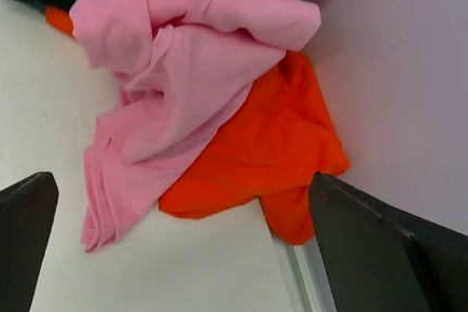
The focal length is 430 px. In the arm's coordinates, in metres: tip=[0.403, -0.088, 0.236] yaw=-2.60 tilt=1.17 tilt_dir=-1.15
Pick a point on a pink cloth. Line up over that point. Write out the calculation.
Pink cloth: at (184, 9)
Spot straight below the gripper: (110, 225)
Error right in the image: about 0.025 m
Error up in the image: about 0.124 m
Image right, in the arm's axes = (cos(yaw), sin(yaw)) = (cos(-2.60), sin(-2.60)) = (-0.857, -0.516)
Image up, in the arm's axes = (-sin(yaw), cos(yaw)) = (0.516, -0.857)
Move = error right * image right + error up * image up = 0.025 * (-0.857, -0.516) + 0.124 * (0.516, -0.857) = (0.043, -0.119) m
Target = tip + move = (0.403, -0.088) + (0.043, -0.119) = (0.446, -0.207) m
Length of the move = sqrt(0.043^2 + (-0.119)^2) = 0.127 m
Lined up to begin with (within 0.02 m)? 0.127 >= 0.02, so no
